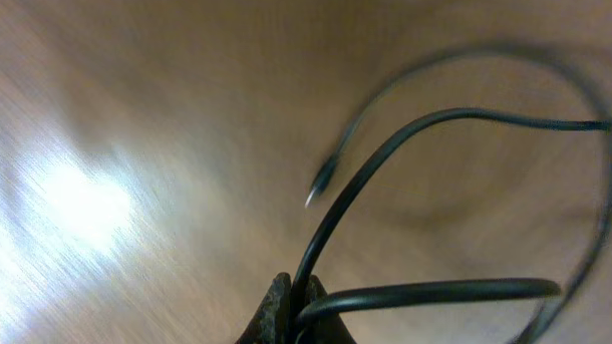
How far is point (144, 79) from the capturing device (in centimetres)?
24.1

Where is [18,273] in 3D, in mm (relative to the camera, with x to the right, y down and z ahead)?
(-242, 85, 268)

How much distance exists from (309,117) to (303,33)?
0.056 meters

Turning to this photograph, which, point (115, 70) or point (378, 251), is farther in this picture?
point (115, 70)

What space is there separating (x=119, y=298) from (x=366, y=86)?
0.767ft

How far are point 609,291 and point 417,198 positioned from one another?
0.334 ft

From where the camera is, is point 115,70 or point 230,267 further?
point 115,70

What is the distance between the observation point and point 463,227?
0.184 m

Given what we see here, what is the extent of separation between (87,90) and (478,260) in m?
0.302

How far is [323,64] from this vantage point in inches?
8.14

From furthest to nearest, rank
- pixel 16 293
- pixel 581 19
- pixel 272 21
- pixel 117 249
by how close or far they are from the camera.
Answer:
pixel 16 293 > pixel 117 249 > pixel 272 21 > pixel 581 19

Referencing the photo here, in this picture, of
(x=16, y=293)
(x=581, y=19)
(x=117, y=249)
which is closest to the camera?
(x=581, y=19)

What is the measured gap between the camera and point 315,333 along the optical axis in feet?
0.203

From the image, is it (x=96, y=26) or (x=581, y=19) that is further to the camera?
(x=96, y=26)

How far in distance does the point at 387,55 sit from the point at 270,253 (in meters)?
0.144

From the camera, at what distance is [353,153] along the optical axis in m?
0.200

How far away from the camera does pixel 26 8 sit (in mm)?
275

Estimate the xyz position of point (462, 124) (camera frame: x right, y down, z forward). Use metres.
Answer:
(0.089, -0.027, 0.185)

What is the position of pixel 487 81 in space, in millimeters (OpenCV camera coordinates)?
(102, -51, 183)

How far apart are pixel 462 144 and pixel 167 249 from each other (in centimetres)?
20.6

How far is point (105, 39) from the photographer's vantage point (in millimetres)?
252

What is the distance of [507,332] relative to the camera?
17.6 centimetres

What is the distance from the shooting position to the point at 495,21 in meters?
0.182
